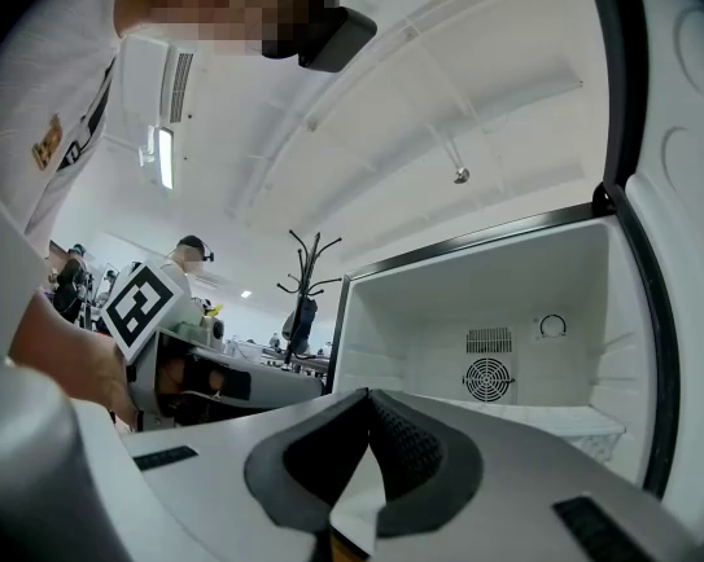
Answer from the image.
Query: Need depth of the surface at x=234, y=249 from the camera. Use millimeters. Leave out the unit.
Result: 4794
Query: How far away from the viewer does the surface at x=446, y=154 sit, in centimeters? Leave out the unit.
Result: 241.6
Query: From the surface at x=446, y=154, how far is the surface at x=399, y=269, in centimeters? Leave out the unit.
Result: 306.8
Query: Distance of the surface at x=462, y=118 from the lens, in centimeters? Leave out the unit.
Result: 193.1
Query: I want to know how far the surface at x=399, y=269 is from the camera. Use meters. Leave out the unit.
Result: 0.322
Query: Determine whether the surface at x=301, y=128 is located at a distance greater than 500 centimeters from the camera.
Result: no
